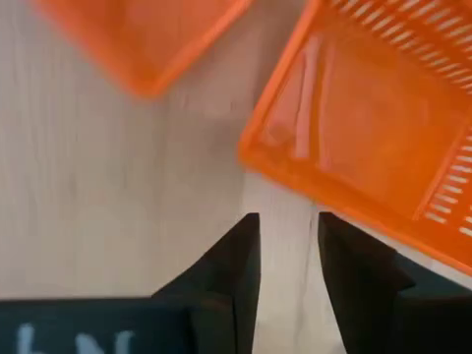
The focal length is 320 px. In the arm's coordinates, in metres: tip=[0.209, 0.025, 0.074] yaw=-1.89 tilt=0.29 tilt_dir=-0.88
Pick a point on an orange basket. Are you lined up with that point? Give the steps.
Orange basket: pixel (411, 126)
Where the gripper would land: (256, 192)
Error right in the image ≈ 0.100 m
Error up in the image ≈ 0.041 m
Image right, in the arm's axes = (cos(yaw), sin(yaw)) = (cos(-1.89), sin(-1.89)) = (-0.314, -0.949)
Image up, in the arm's axes = (-sin(yaw), cos(yaw)) = (0.949, -0.314)
Move = error right · image right + error up · image up = 0.100 · (-0.314, -0.949) + 0.041 · (0.949, -0.314) = (0.008, -0.108) m
New position = tip + move = (0.209, 0.025) + (0.008, -0.108) = (0.217, -0.083) m
Distance to move = √(0.008² + (-0.108)²) = 0.108 m
Lined up (within 0.02 m)? 0.108 ≥ 0.02, so no
